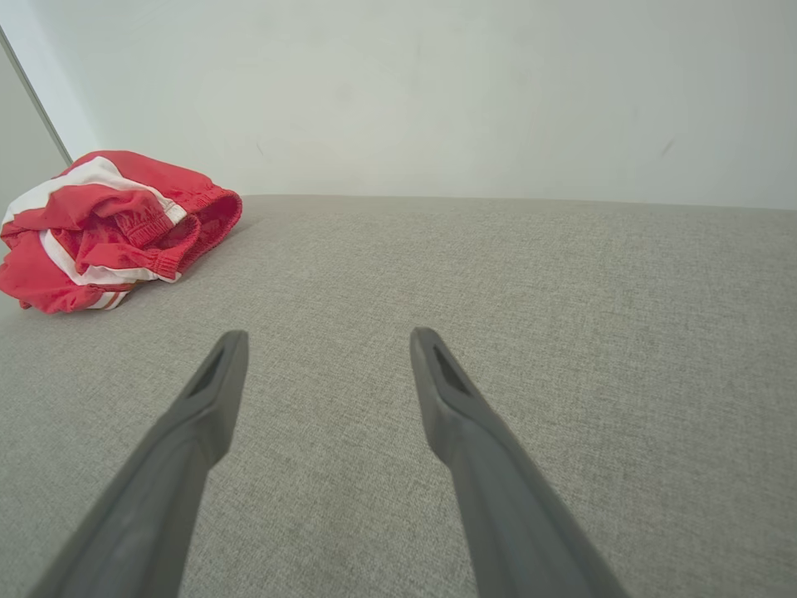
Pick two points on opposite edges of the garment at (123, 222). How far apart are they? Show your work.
Physical span ≈ 20.7 cm
Endpoints: (9, 295), (200, 173)
Span in the image = sqrt((200 - 9)^2 + (295 - 173)^2) = 227 px
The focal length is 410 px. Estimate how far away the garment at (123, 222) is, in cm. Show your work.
Depth = focal length * physical span / span in the image = 410 * 20.7 / 227 = 37.4 cm
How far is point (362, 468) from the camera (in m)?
0.169
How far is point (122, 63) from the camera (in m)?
0.799
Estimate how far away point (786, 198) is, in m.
0.373
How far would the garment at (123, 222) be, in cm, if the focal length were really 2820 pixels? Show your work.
Depth = focal length * physical span / span in the image = 2820 * 20.7 / 227 = 257.2 cm
